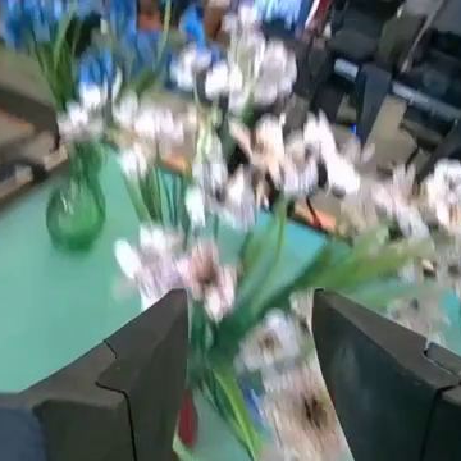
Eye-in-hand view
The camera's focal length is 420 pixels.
(1) distance left right from fingers to the green vase, in cm?
Solution: 18.3 centimetres to the left
(2) Give the along-axis distance from the fingertip plane to the green vase. In cm, please.
Solution: 39.2 centimetres
